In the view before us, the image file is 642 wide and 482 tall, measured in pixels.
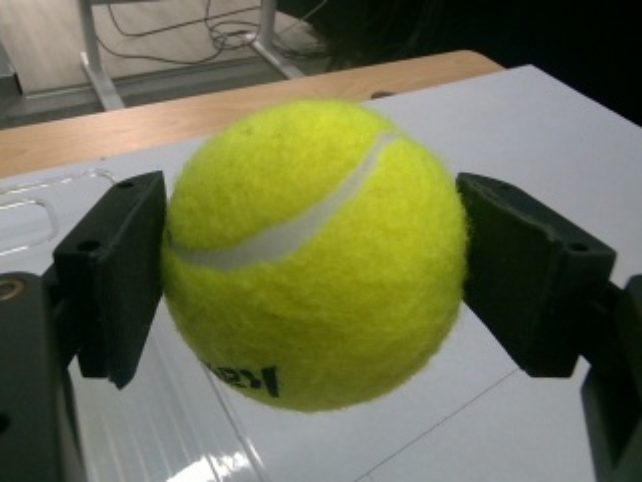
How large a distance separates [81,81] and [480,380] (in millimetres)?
1861

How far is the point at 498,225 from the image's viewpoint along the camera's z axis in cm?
9.3

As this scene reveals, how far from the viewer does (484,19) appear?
1.416 meters

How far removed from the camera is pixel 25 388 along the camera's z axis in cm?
5.1

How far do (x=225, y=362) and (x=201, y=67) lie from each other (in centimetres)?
205.8

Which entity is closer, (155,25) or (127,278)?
(127,278)

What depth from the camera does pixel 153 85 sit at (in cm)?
171.9

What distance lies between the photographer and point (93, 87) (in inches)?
63.64

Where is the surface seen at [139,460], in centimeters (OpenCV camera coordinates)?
(-8.6, 10.5, 19.9)

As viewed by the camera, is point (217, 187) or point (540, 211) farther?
point (540, 211)

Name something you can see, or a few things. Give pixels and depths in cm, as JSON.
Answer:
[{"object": "tennis ball", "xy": [311, 250], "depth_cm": 6.4}]

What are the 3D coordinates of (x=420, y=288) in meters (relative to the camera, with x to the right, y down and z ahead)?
(0.016, 0.008, 0.071)

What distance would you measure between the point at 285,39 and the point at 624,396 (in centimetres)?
240.7

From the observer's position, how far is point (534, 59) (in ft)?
4.249

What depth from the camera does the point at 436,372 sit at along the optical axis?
271 mm

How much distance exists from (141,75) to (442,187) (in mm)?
1969

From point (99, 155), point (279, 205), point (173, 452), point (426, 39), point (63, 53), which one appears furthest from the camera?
point (63, 53)

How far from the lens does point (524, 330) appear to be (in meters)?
0.087
